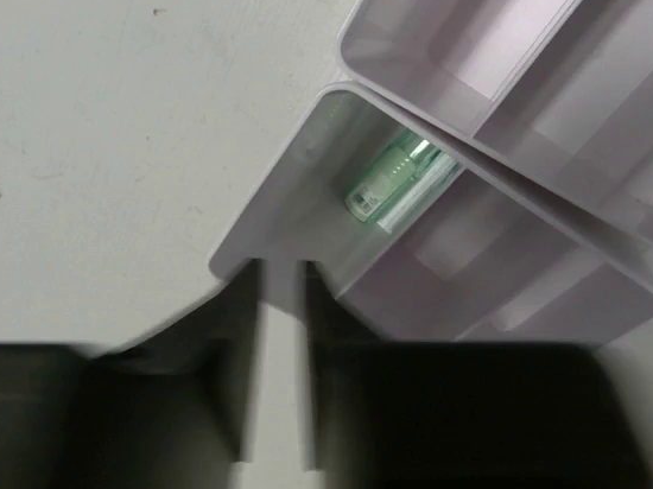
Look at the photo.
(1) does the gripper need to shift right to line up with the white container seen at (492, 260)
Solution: yes
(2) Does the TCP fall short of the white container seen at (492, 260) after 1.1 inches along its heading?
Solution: yes
